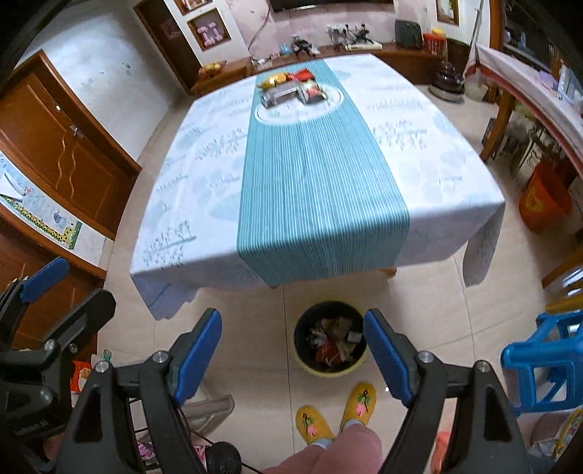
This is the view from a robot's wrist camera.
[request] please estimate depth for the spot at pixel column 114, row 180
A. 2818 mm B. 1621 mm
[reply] B
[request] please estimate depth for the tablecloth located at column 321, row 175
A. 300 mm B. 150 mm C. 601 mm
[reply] A
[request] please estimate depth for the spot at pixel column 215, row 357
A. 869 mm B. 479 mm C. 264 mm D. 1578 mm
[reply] A
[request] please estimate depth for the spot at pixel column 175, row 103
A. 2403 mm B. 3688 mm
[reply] A
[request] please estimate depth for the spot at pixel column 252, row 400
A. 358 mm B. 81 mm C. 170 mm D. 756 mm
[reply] D
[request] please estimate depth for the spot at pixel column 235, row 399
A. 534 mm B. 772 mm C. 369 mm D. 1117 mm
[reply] B
